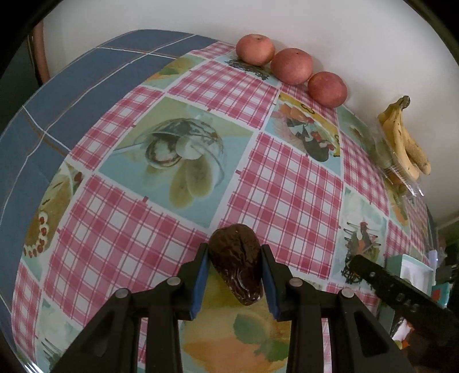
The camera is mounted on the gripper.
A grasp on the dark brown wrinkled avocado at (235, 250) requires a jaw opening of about 0.029 meters.
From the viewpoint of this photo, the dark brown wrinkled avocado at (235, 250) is 0.104 meters away.
